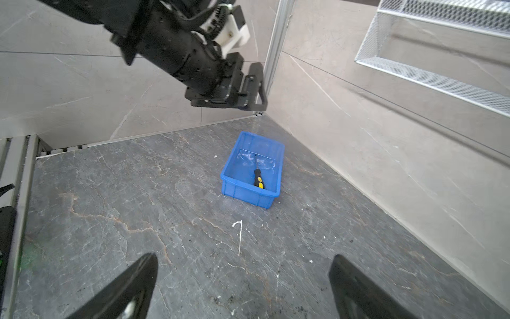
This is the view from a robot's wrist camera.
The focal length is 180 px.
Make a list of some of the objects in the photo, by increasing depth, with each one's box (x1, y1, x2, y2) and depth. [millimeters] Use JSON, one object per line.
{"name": "black yellow screwdriver", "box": [254, 154, 265, 189], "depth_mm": 453}
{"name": "blue plastic bin", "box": [220, 132, 284, 209], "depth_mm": 478}

